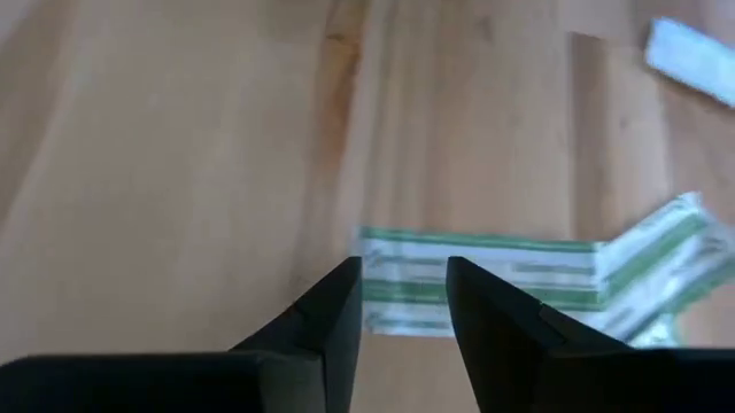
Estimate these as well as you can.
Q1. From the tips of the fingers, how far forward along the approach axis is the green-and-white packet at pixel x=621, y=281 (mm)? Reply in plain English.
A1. Moving straight along its axis, the tool tip reaches the level of the green-and-white packet at pixel x=621, y=281 after 20 millimeters.

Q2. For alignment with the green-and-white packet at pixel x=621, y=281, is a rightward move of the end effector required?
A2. yes

